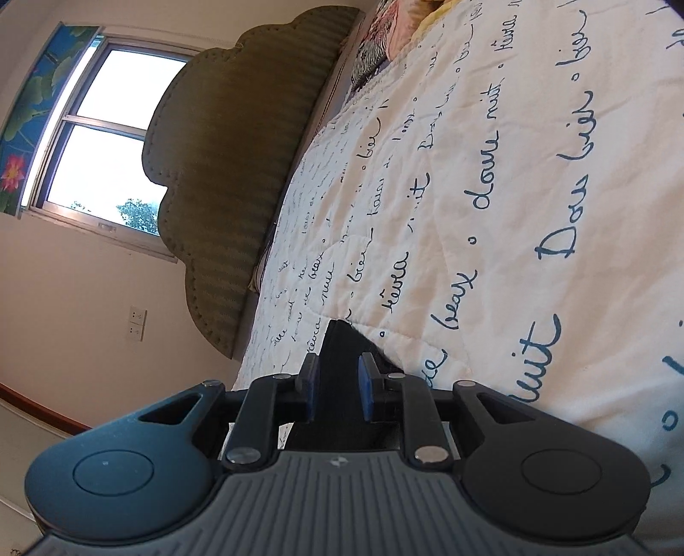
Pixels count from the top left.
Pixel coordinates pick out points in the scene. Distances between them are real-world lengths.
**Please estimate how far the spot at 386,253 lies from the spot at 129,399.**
180.9 cm.

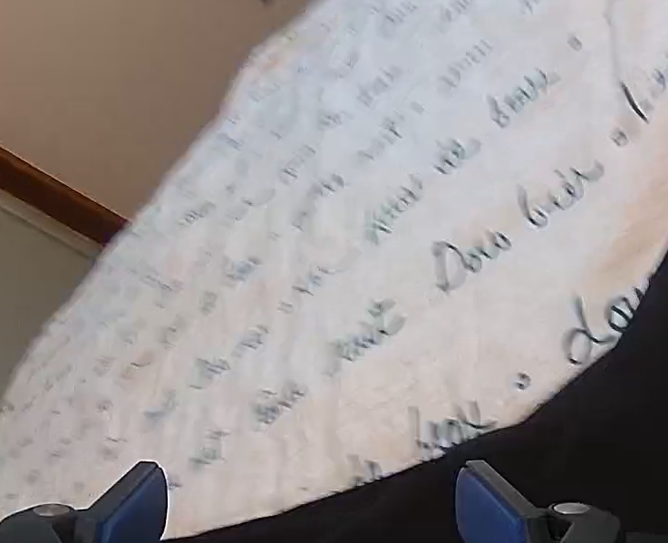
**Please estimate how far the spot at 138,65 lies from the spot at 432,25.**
117.5 cm.

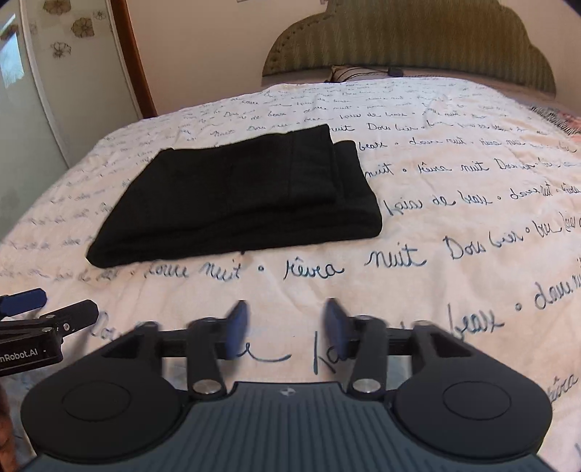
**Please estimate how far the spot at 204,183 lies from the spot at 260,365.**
19.4 cm.

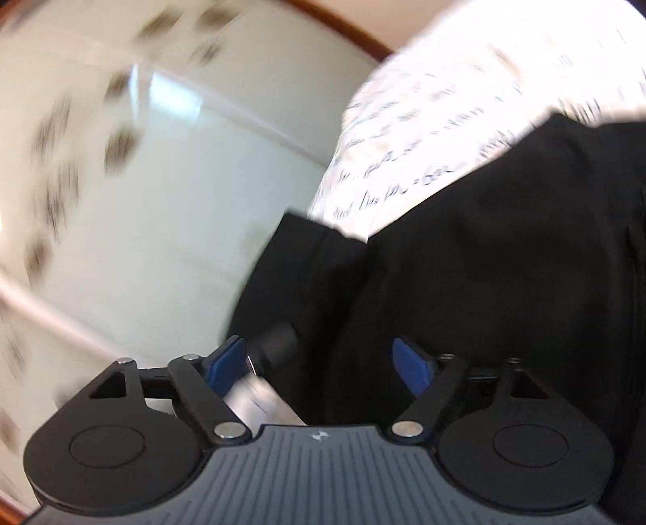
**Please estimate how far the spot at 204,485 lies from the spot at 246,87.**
113.2 cm.

